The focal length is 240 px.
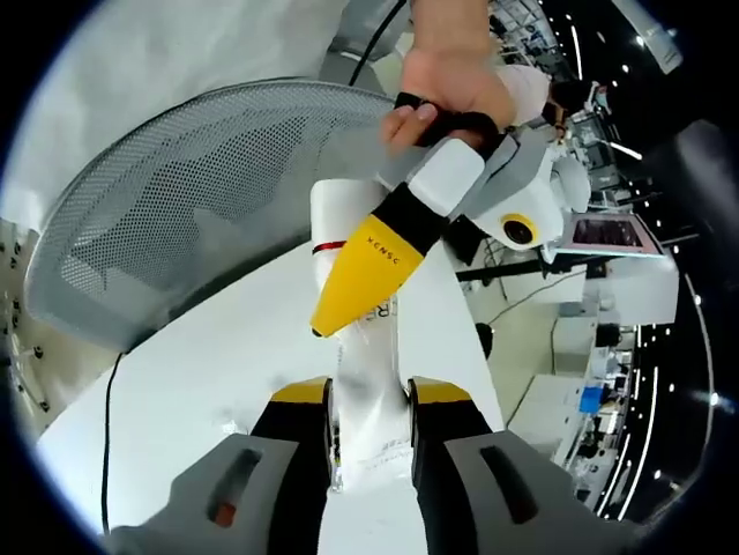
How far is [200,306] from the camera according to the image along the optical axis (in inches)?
9.28

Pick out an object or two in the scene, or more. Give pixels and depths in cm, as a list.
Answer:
- table [208,382]: 22.7 cm
- tube [367,347]: 10.4 cm

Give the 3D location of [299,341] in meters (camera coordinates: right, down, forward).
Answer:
(-0.093, 0.089, 0.299)

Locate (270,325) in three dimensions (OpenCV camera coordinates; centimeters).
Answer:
(-12.5, 6.6, 28.2)

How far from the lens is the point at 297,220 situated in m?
0.317

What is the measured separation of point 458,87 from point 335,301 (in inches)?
5.70

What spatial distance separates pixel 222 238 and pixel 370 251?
24.7 centimetres

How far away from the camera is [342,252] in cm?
8.6

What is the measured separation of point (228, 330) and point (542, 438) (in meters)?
2.839

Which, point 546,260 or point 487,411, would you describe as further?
point 487,411

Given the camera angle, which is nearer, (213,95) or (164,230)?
(213,95)

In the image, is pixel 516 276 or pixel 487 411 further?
pixel 516 276

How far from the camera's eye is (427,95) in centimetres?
13.5

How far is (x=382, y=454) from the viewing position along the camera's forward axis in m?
0.099

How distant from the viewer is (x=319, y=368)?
0.309 metres

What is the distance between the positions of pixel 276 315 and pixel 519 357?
260.8 centimetres

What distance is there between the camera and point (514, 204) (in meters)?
0.126

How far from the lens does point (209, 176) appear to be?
0.578 ft
